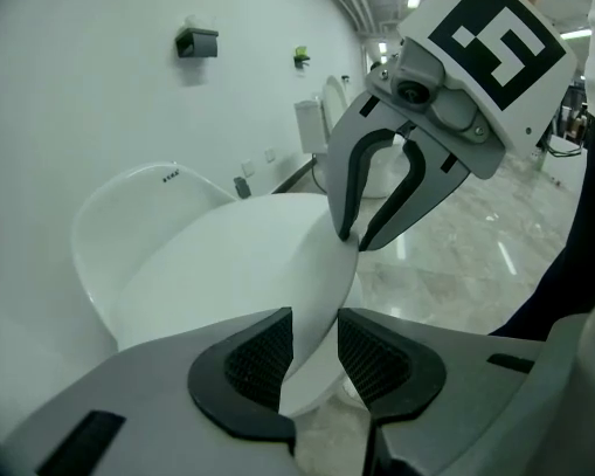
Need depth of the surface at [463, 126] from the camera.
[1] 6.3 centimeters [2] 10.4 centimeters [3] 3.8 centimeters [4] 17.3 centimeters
[1] 6.3 centimeters
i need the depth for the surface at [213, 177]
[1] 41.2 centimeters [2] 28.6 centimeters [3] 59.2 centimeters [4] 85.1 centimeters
[4] 85.1 centimeters
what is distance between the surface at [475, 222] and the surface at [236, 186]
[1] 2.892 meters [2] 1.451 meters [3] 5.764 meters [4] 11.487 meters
[2] 1.451 meters
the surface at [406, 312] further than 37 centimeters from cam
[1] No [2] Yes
[2] Yes
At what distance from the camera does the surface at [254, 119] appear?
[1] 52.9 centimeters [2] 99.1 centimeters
[2] 99.1 centimeters
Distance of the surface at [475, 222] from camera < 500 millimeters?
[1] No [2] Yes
[1] No
